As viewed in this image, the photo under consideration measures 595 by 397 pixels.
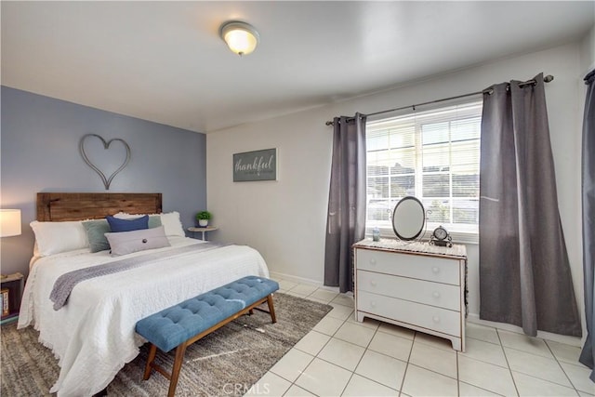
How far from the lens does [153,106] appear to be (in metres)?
3.07

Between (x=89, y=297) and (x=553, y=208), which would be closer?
(x=89, y=297)

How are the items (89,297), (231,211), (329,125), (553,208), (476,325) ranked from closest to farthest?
(89,297) → (553,208) → (476,325) → (329,125) → (231,211)

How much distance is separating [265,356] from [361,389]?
28.3 inches

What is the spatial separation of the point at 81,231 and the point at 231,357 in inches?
87.0

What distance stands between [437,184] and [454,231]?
0.48 meters

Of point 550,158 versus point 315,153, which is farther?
point 315,153

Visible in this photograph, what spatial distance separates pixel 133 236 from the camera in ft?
8.42

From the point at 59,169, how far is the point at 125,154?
72cm

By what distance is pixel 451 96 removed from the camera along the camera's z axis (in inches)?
91.9

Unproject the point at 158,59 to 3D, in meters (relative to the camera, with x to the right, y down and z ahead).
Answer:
(-1.17, -1.16, 2.03)

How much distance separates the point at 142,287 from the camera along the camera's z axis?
1.69m

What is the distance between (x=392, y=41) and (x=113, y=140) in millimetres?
3499

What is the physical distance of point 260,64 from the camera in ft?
6.97

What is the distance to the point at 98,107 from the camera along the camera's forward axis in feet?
10.0

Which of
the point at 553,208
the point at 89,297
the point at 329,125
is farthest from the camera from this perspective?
the point at 329,125

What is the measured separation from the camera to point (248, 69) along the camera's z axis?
2.21m

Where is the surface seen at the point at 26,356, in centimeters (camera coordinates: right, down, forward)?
(-204, 119, 182)

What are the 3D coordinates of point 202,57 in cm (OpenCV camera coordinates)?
(-79, -117, 200)

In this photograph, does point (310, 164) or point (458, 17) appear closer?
point (458, 17)

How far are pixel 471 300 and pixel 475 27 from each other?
225 cm

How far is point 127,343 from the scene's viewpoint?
1.55 metres

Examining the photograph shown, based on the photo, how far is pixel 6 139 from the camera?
2.48 m
